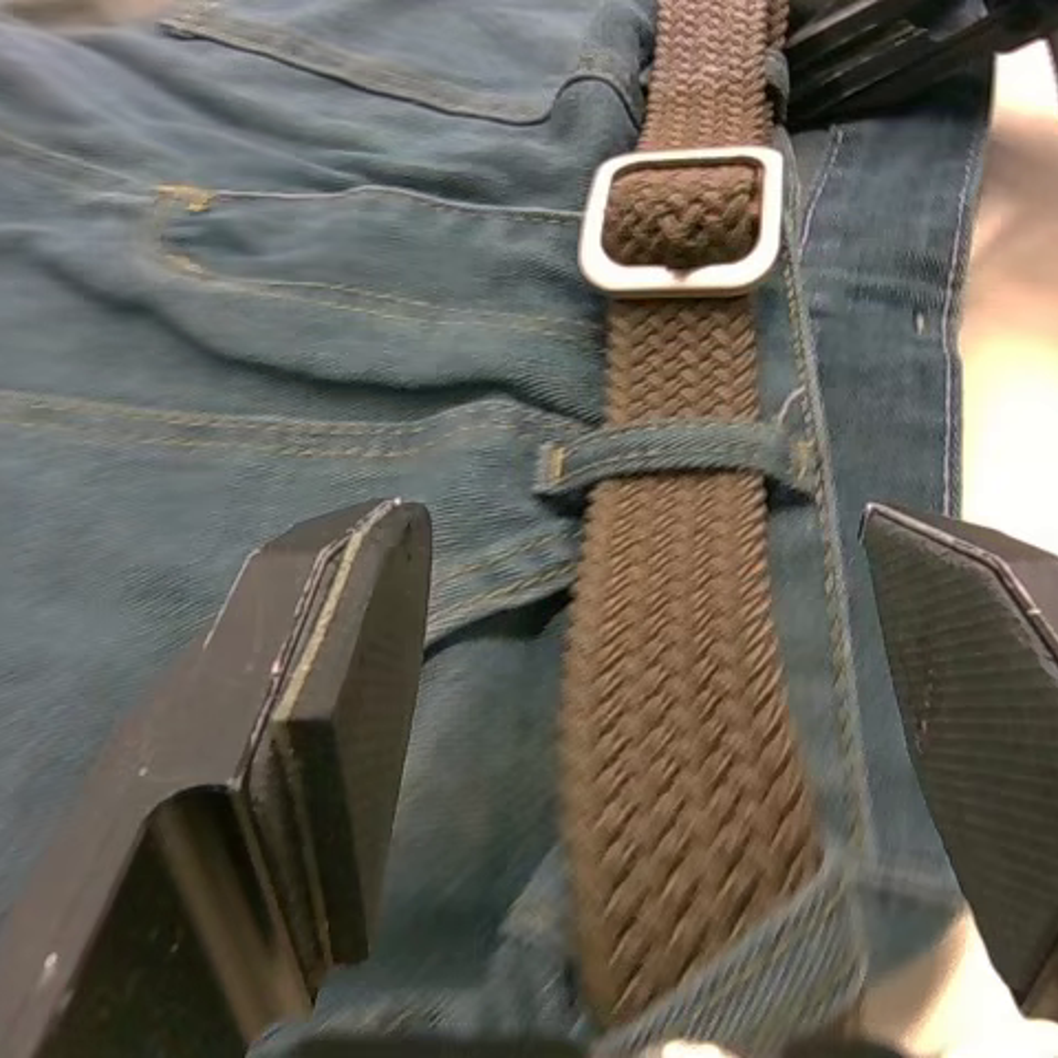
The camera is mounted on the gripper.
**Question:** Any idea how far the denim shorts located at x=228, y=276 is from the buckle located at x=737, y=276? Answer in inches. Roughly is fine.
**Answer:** 5 inches

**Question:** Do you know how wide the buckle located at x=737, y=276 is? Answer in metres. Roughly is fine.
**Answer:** 0.05 metres

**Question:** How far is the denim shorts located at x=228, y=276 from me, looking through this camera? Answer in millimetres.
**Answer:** 235 millimetres

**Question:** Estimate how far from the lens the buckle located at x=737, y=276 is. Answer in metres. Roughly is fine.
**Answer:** 0.19 metres

